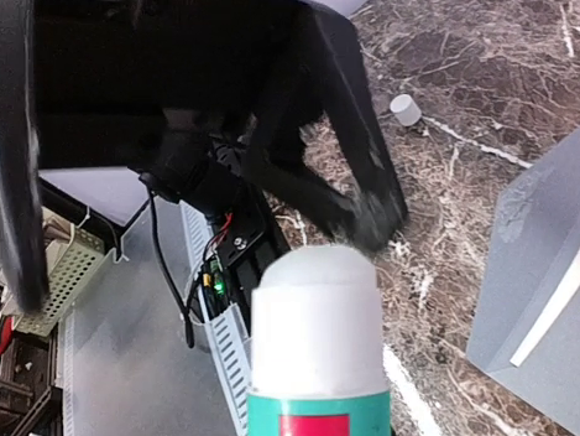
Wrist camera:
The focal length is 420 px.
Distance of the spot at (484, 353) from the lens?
24.4 centimetres
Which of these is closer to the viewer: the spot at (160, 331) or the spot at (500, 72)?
The spot at (500, 72)
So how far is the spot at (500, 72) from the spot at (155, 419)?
51.1 centimetres
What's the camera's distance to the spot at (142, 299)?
57.0 centimetres
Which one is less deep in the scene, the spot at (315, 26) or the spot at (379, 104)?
The spot at (315, 26)
